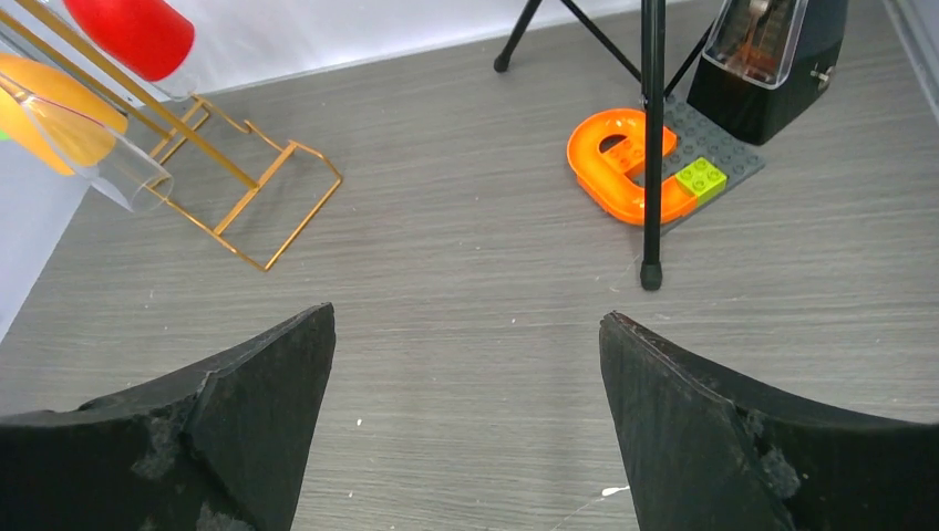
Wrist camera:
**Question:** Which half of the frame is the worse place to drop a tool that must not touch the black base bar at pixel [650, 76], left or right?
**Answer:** right

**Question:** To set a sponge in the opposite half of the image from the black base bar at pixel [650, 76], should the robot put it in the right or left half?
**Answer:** left

